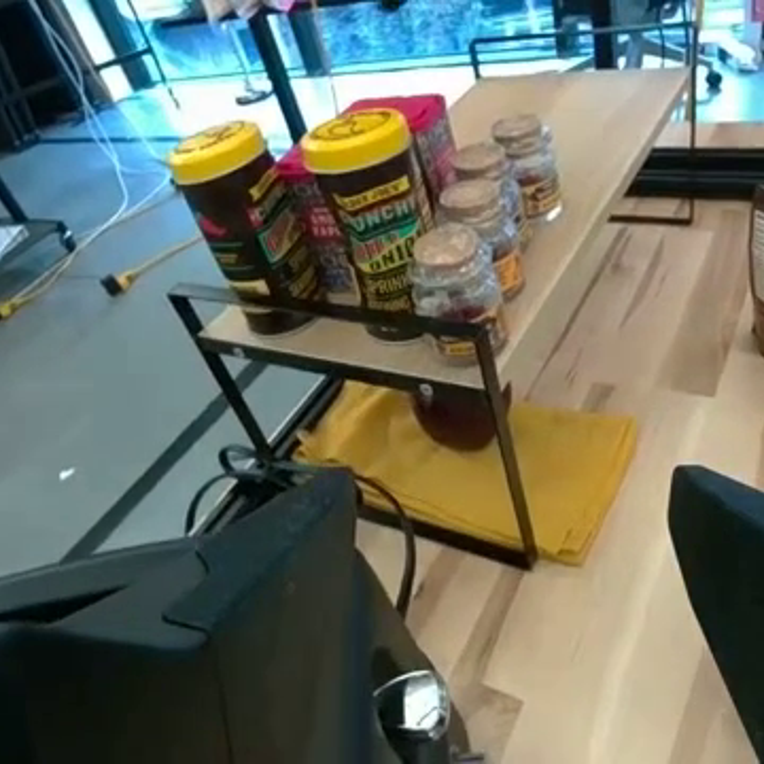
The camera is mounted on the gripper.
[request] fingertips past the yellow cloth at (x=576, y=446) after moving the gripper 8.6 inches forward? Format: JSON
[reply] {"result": false}
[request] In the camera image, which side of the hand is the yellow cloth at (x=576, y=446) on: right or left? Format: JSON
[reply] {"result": "right"}
